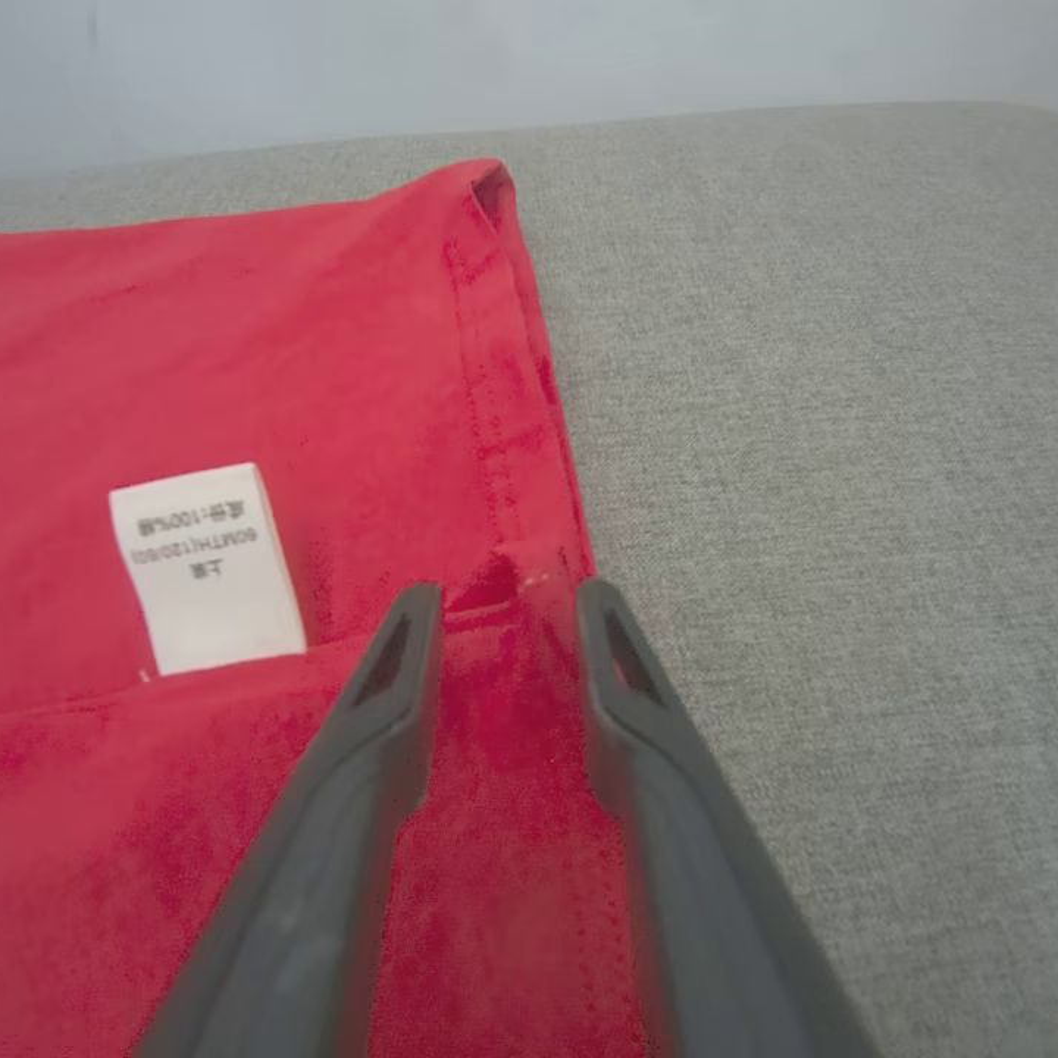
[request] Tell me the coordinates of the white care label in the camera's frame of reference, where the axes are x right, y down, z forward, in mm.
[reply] [-60, -9, 128]
